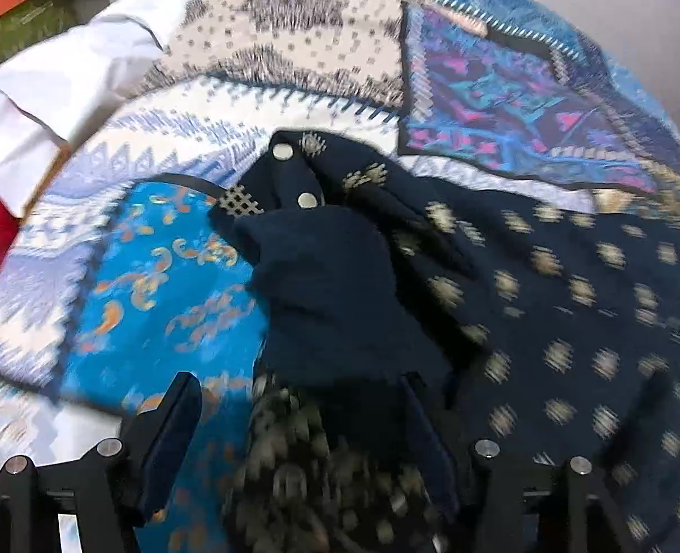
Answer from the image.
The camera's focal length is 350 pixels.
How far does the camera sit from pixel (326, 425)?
11.4 cm
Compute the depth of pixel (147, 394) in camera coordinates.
11.7 cm
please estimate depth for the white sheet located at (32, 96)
18.4 cm
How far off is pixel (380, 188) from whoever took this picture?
12.7 cm
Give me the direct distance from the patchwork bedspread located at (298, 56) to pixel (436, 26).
18.8 cm
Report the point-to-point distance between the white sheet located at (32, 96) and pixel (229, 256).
26.7 cm
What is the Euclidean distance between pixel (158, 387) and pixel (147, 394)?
0.6 cm
